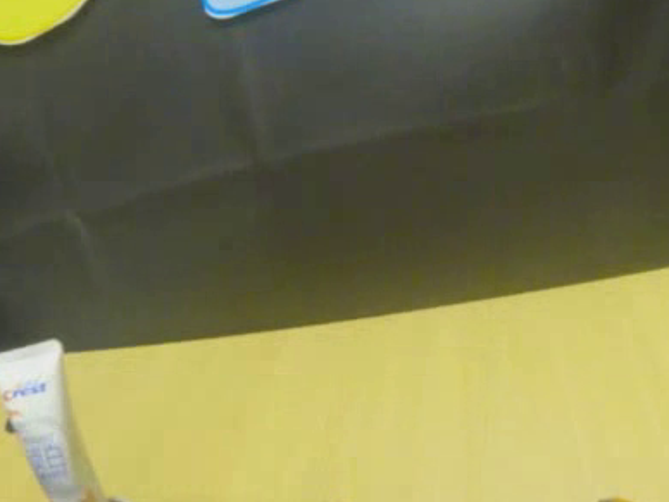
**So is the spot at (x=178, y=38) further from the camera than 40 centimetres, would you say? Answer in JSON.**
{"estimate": true}

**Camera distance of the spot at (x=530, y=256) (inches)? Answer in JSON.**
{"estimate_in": 22.2}

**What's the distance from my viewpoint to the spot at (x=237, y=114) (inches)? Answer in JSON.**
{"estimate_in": 23.4}

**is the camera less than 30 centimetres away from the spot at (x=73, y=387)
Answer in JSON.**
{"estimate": false}

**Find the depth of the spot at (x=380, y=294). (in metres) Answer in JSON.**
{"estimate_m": 0.634}

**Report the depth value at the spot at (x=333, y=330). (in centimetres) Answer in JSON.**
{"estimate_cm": 59.5}

